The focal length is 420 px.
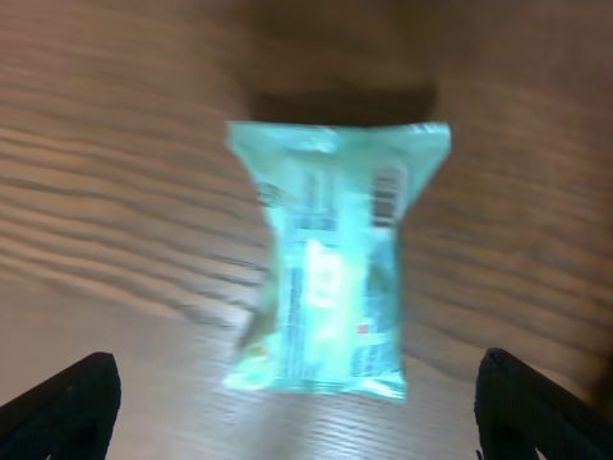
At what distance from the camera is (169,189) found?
0.198 m

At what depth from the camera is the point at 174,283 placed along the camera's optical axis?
0.207 metres

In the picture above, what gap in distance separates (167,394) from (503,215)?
0.635 ft

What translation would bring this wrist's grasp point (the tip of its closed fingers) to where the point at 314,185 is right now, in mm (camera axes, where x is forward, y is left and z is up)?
(64, -10, 51)

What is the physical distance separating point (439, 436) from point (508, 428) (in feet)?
0.514

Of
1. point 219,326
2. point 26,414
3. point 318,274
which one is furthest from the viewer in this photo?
point 219,326

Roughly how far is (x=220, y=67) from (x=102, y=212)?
0.301 feet

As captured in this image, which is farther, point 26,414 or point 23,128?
point 23,128

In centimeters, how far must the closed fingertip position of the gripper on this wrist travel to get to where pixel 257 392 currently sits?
13.7

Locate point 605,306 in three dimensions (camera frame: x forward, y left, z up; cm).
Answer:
(20.4, -14.1, -3.6)

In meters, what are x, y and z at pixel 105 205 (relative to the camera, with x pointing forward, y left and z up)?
(0.200, 0.100, 0.012)

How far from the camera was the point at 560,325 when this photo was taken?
206 millimetres

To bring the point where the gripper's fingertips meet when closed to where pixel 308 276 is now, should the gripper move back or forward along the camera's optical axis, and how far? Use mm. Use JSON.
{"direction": "forward", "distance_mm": 69}

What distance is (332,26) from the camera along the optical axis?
182mm

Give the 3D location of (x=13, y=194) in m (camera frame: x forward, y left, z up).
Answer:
(0.200, 0.149, 0.018)

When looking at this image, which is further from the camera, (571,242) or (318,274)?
(571,242)

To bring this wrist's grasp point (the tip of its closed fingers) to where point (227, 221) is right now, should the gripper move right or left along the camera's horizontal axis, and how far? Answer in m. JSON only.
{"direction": "left", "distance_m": 0.031}

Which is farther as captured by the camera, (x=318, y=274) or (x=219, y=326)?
(x=219, y=326)

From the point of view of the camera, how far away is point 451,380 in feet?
0.701

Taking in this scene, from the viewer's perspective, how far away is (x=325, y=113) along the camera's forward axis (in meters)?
0.189

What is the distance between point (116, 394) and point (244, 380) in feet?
0.365

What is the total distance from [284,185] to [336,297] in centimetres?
4.9

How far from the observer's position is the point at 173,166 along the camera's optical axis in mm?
195

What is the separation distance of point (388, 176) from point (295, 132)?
0.040 metres

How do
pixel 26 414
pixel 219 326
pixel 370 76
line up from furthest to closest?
1. pixel 219 326
2. pixel 370 76
3. pixel 26 414

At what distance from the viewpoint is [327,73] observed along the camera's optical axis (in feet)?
0.609

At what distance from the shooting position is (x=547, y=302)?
8.03 inches
